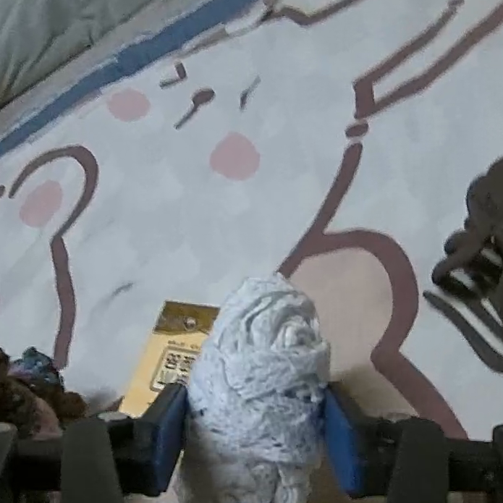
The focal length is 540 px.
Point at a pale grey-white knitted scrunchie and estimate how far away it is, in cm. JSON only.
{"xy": [262, 388], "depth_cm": 12.5}
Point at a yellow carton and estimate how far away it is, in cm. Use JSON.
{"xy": [174, 359], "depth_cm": 24.2}
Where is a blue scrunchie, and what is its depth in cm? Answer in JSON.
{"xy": [8, 388], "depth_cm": 20.2}
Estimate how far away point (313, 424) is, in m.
0.13
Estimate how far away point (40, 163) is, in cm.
41.8
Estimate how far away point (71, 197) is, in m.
0.38
